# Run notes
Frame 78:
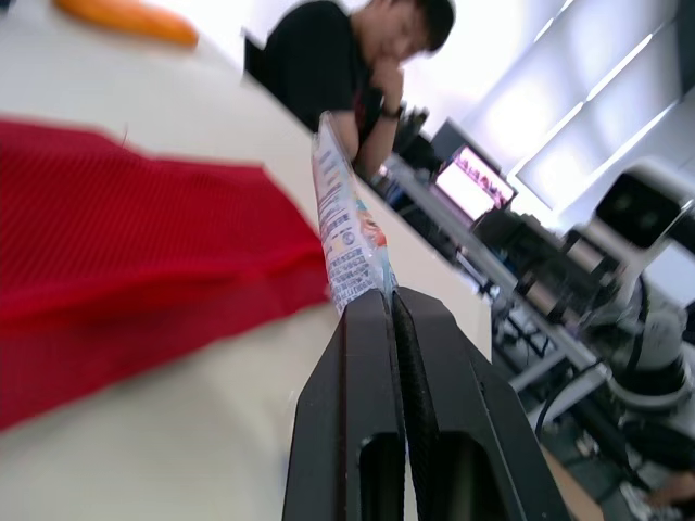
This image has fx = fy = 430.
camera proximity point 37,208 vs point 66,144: point 37,208
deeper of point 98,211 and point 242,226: point 242,226
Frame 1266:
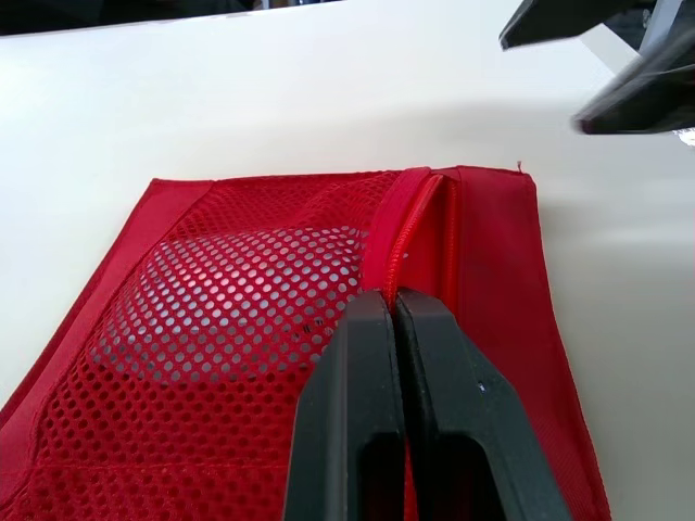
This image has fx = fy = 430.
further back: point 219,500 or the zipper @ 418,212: zipper @ 418,212
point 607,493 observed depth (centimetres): 10.7
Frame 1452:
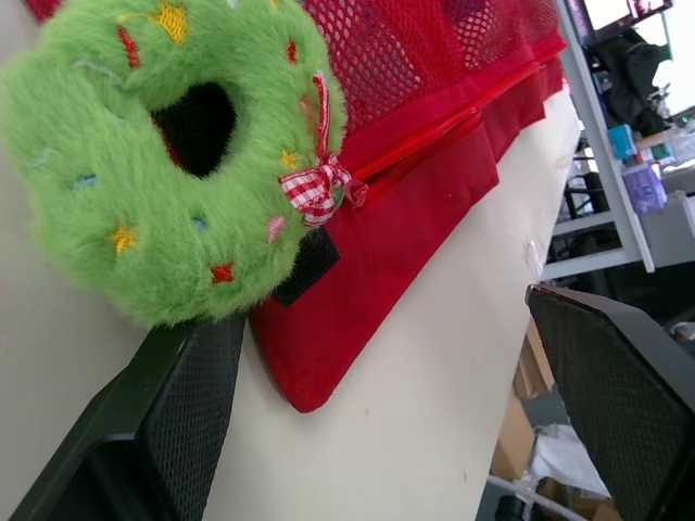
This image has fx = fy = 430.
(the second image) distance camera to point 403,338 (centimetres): 7.6
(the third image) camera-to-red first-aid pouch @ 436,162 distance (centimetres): 18.5
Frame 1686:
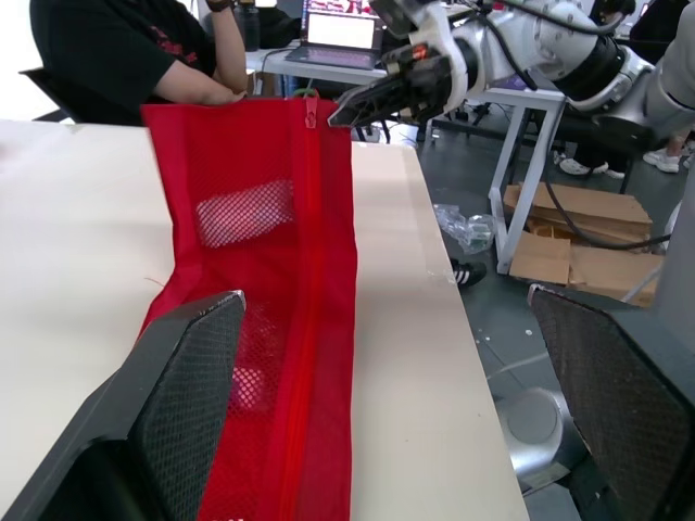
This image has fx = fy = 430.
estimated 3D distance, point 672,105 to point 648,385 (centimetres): 39.0
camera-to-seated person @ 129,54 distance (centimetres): 89.0
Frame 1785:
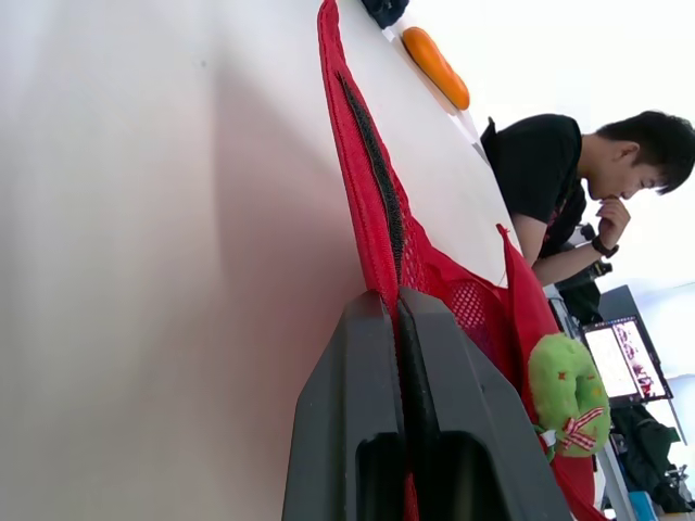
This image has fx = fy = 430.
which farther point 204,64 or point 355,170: point 204,64
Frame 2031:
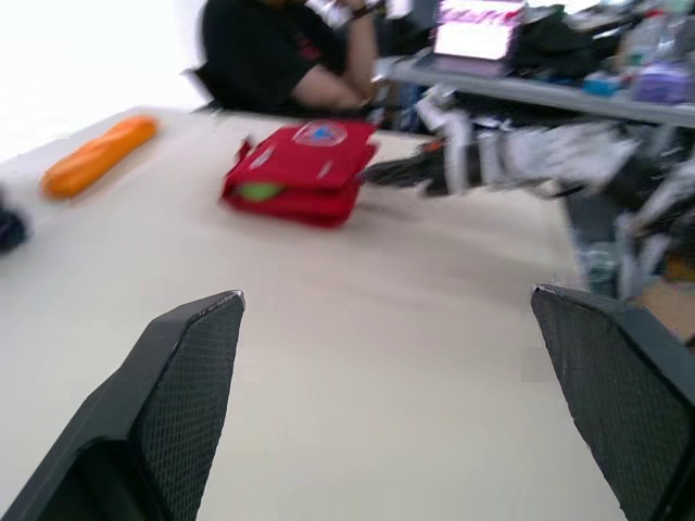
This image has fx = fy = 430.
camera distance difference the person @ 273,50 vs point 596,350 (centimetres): 87.5
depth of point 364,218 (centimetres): 48.7
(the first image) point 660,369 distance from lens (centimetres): 32.7
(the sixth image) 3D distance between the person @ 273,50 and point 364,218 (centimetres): 66.3
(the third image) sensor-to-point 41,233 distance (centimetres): 6.2
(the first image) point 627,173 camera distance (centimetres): 25.6
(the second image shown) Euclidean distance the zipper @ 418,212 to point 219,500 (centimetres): 9.2
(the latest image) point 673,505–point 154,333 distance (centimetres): 8.4
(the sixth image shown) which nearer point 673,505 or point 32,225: point 673,505
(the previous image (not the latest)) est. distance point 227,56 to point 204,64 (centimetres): 1.9
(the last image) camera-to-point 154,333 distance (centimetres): 7.2
